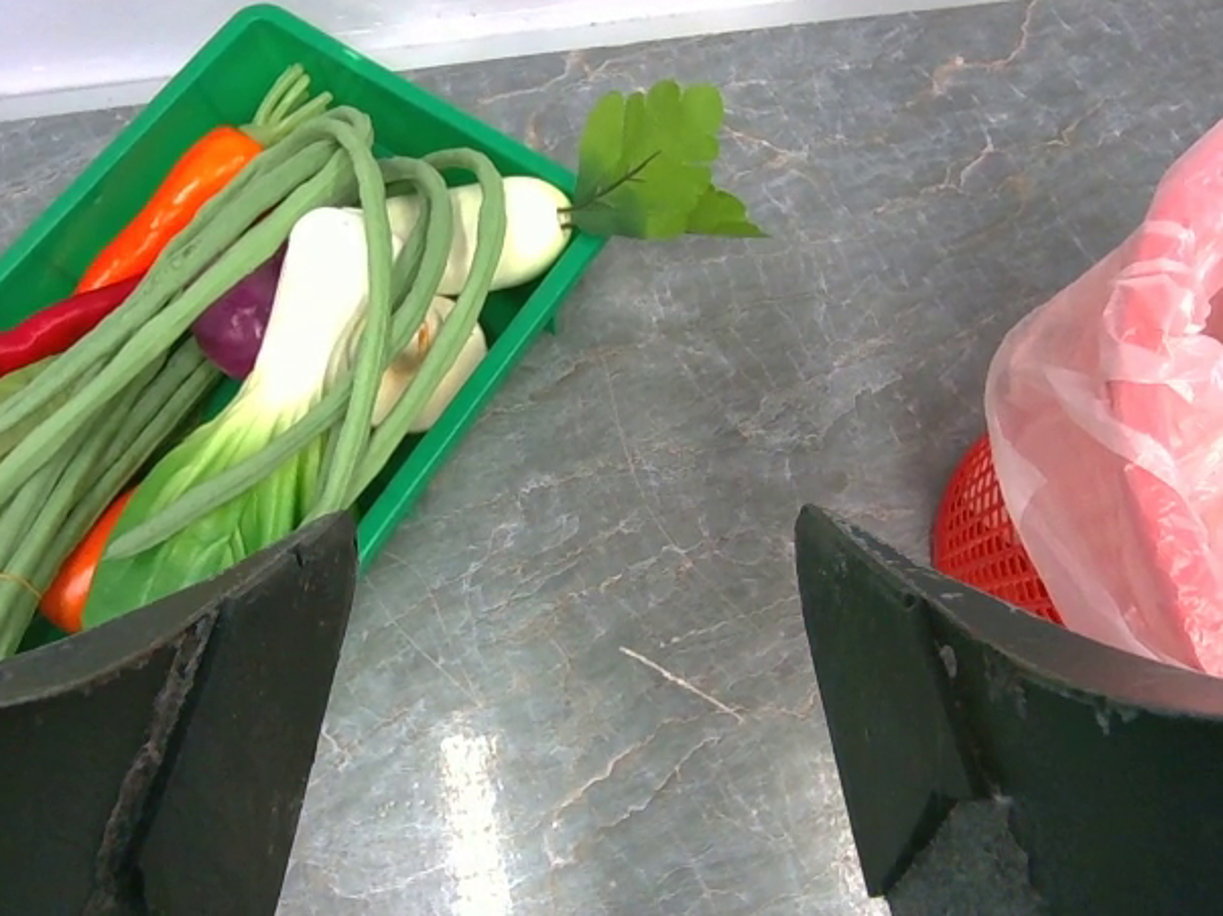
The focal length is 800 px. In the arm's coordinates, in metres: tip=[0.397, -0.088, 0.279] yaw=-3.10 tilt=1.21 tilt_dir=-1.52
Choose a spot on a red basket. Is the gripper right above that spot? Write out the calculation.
Red basket: pixel (976, 549)
Where the gripper would land: (589, 647)
Offset right in the picture ≈ 0.170 m
Offset up in the picture ≈ 0.036 m
Picture right, in the arm's axes = (cos(yaw), sin(yaw)) = (cos(-3.10), sin(-3.10)) = (-0.999, -0.042)
Picture up, in the arm's axes = (-sin(yaw), cos(yaw)) = (0.042, -0.999)
Move = offset right × picture right + offset up × picture up = 0.170 × (-0.999, -0.042) + 0.036 × (0.042, -0.999) = (-0.168, -0.043) m
Target = tip + move = (0.397, -0.088) + (-0.168, -0.043) = (0.229, -0.131) m
Length of the move = √((-0.168)² + (-0.043)²) = 0.173 m
Lined up (within 0.02 m)? 0.173 ≥ 0.02, so no
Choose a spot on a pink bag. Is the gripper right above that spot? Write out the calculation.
Pink bag: pixel (1104, 399)
Where the gripper would land: (589, 647)
Offset right in the picture ≈ 0.139 m
Offset up in the picture ≈ 0.046 m
Picture right, in the arm's axes = (cos(yaw), sin(yaw)) = (cos(-3.10), sin(-3.10)) = (-0.999, -0.042)
Picture up, in the arm's axes = (-sin(yaw), cos(yaw)) = (0.042, -0.999)
Move = offset right × picture right + offset up × picture up = 0.139 × (-0.999, -0.042) + 0.046 × (0.042, -0.999) = (-0.137, -0.052) m
Target = tip + move = (0.397, -0.088) + (-0.137, -0.052) = (0.260, -0.140) m
Length of the move = √((-0.137)² + (-0.052)²) = 0.147 m
Lined up (within 0.02 m)? 0.147 ≥ 0.02, so no
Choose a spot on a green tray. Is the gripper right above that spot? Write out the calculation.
Green tray: pixel (218, 88)
Where the gripper would land: (589, 647)
Offset right in the picture ≈ -0.203 m
Offset up in the picture ≈ 0.295 m
Picture right, in the arm's axes = (cos(yaw), sin(yaw)) = (cos(-3.10), sin(-3.10)) = (-0.999, -0.042)
Picture up, in the arm's axes = (-sin(yaw), cos(yaw)) = (0.042, -0.999)
Move = offset right × picture right + offset up × picture up = -0.203 × (-0.999, -0.042) + 0.295 × (0.042, -0.999) = (0.215, -0.286) m
Target = tip + move = (0.397, -0.088) + (0.215, -0.286) = (0.612, -0.374) m
Length of the move = √(0.215² + (-0.286)²) = 0.358 m
Lined up (within 0.02 m)? 0.358 ≥ 0.02, so no
